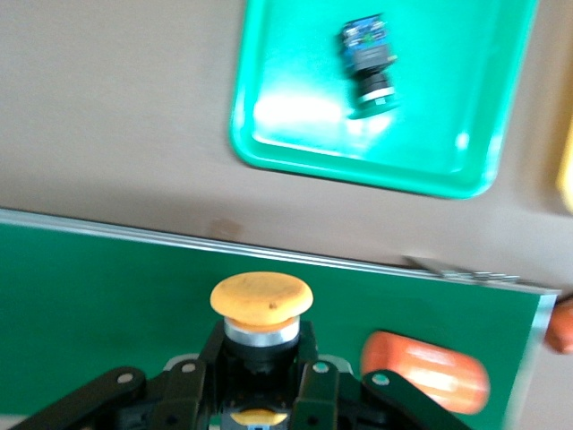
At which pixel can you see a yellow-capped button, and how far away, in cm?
[260, 299], 13.0 cm

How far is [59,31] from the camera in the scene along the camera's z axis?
28.3 centimetres

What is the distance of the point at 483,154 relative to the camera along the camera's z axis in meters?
0.336

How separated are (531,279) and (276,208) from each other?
302 millimetres

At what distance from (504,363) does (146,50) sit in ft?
1.400

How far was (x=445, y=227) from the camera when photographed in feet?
1.188

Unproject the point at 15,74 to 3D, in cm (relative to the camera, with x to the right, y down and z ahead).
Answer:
(-22.6, -11.7, 28.4)

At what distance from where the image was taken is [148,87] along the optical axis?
0.299 meters

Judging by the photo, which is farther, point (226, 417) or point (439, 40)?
point (439, 40)

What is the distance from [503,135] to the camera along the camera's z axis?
1.160ft

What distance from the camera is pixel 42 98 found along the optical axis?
0.950 feet

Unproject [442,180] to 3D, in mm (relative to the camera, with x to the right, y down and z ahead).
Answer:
(151, -36, 340)

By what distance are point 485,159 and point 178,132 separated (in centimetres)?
29.1

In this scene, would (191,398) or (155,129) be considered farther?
(155,129)

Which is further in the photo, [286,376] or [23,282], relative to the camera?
[23,282]

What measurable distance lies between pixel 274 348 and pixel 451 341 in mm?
242

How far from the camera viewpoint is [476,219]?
365mm

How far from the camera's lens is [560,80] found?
35.1cm
